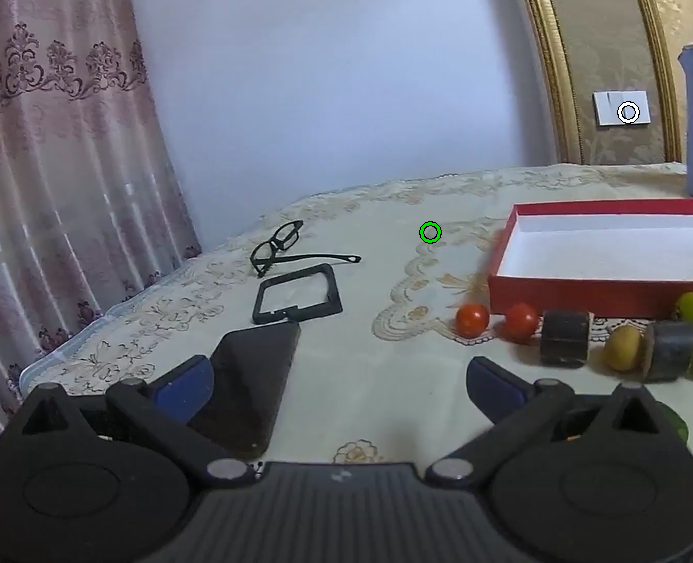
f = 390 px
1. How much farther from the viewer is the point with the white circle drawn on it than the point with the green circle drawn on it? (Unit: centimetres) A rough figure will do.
24
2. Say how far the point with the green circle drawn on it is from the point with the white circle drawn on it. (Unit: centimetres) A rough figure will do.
77
